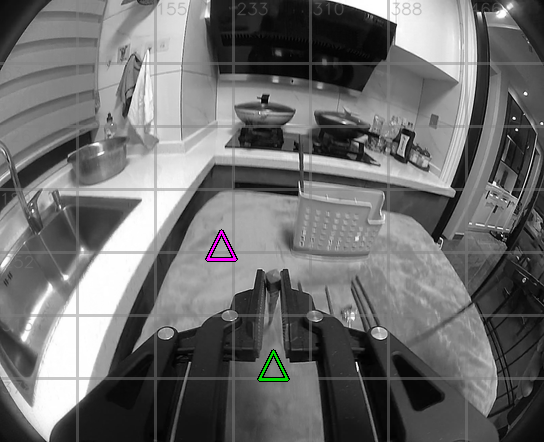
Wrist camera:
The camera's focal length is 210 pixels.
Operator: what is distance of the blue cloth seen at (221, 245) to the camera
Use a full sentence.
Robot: The z-distance from the camera to the blue cloth seen at (221, 245) is 44.5cm.
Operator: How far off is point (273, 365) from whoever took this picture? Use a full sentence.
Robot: The camera is separated from point (273, 365) by 24.4cm.
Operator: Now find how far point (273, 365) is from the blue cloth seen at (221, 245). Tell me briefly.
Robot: Straight-line distance, the blue cloth seen at (221, 245) to point (273, 365): 27.5cm.
